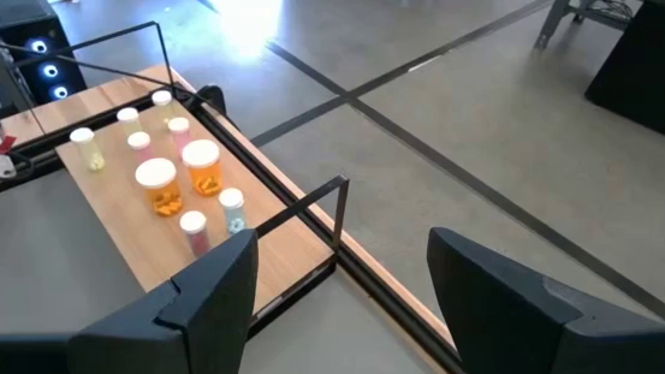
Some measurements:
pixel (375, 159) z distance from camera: 6 feet
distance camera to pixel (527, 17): 10 feet
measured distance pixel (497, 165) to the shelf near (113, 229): 6 feet
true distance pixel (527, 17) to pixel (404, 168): 7 feet
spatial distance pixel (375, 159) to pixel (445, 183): 1 foot
